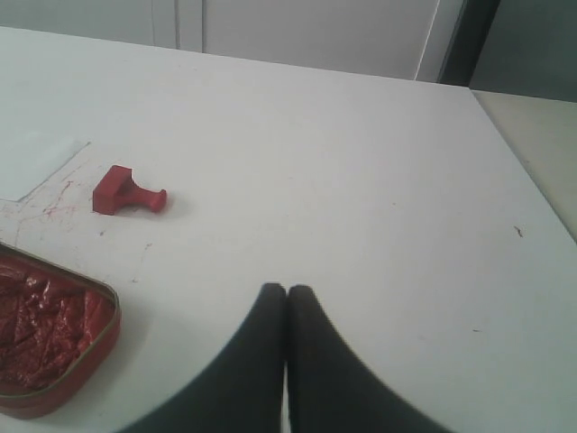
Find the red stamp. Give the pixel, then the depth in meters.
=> (127, 193), 0.367 m
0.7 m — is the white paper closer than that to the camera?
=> Yes.
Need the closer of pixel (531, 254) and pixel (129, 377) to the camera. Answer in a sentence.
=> The nearer to the camera, of pixel (531, 254) and pixel (129, 377), is pixel (129, 377).
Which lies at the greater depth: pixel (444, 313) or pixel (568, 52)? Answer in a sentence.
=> Looking at pixel (444, 313) and pixel (568, 52), the one further back is pixel (568, 52).
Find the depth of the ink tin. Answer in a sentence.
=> The camera is separated from the ink tin by 0.266 m.
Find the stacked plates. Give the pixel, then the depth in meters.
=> This photo doesn't show any stacked plates.
